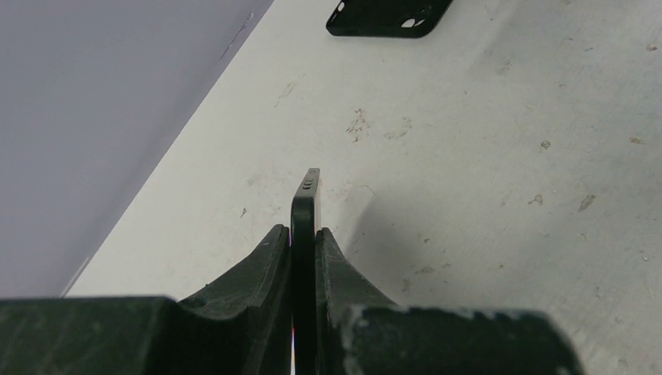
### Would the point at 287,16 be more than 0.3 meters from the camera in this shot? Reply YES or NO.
YES

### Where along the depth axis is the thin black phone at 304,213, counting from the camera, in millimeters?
about 116 millimeters

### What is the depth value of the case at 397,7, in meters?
about 0.378 meters

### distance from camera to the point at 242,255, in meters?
about 0.362 meters

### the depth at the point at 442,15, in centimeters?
about 34.0 centimeters

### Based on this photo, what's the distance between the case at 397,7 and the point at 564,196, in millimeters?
about 258 millimeters

